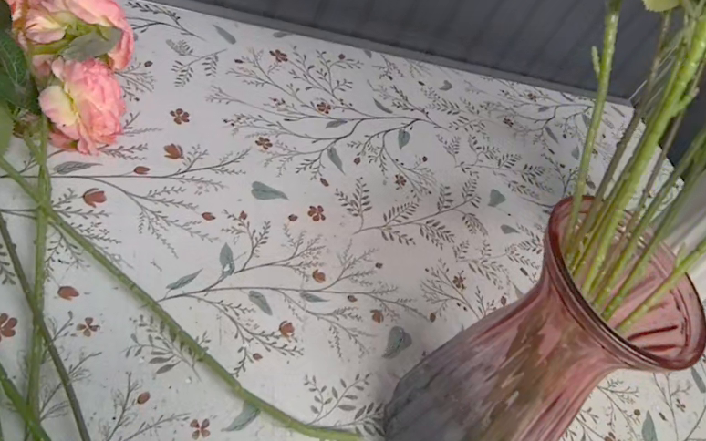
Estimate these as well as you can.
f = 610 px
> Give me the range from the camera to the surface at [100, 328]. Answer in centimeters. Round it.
About 42 centimeters from the camera.
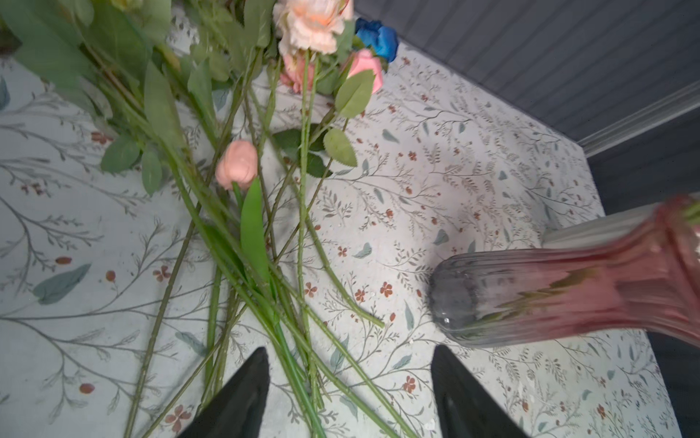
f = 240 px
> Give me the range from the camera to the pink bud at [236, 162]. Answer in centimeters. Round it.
About 21 centimeters from the camera.
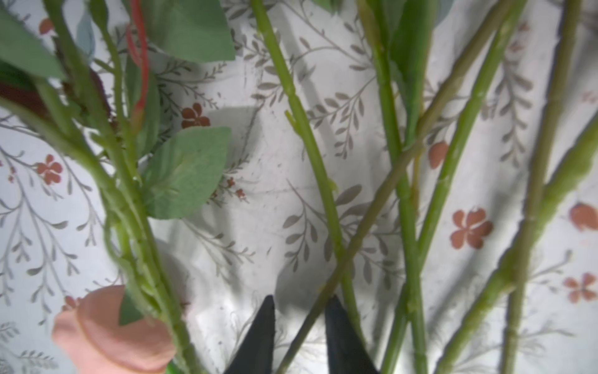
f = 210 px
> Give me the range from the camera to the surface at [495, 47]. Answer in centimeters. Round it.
About 8 centimeters from the camera.
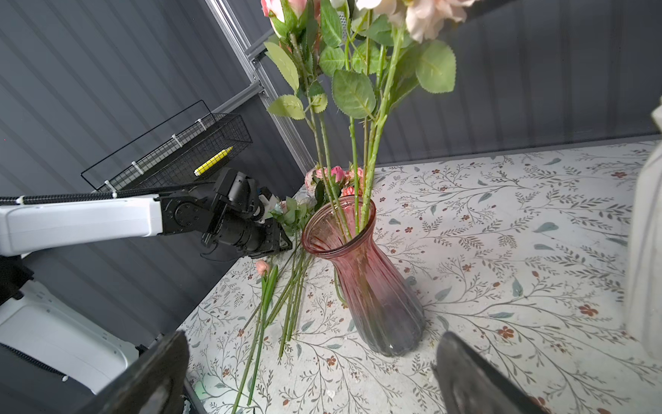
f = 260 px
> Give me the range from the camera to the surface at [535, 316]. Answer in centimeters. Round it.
About 35 centimeters from the camera.
